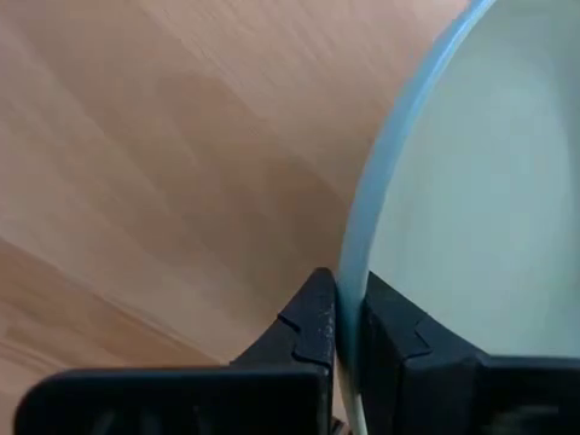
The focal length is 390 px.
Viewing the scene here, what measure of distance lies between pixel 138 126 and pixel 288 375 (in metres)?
0.111

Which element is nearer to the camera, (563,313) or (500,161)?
(500,161)

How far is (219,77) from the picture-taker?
135 mm

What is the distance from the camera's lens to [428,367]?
0.181ft

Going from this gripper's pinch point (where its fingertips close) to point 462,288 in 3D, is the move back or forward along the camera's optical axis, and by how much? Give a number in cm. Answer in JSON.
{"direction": "forward", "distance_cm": 2.8}

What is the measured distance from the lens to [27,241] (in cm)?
11.7

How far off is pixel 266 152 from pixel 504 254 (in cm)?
9.7

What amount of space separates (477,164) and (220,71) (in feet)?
0.300

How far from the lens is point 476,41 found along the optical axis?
4.09 inches

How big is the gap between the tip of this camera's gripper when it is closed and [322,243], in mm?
56

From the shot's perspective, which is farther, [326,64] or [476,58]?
[326,64]

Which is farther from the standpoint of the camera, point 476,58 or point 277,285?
point 277,285

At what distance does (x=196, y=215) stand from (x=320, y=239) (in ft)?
0.174

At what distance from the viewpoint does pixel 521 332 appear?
0.155 m

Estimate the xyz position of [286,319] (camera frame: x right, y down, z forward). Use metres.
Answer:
(0.000, 0.019, 0.073)

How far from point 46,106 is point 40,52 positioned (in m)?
0.015

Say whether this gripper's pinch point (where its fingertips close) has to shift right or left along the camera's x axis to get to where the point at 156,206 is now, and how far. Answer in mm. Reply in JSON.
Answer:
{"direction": "left", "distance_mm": 59}

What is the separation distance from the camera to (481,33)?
103mm

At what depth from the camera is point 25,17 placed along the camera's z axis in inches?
4.29

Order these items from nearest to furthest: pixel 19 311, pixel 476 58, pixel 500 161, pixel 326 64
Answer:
pixel 476 58, pixel 500 161, pixel 326 64, pixel 19 311

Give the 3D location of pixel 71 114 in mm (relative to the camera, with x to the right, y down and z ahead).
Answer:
(-64, -30, 117)

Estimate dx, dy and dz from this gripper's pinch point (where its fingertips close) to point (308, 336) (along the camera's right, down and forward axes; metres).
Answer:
(-0.012, 0.001, -0.042)

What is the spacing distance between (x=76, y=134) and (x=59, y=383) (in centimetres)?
10.2

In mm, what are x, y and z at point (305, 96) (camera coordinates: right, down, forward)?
(6, -46, 150)

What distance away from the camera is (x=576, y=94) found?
0.443ft

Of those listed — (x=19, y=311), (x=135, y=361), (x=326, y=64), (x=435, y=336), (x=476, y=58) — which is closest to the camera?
(x=435, y=336)

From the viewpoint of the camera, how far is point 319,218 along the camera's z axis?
16.1 cm
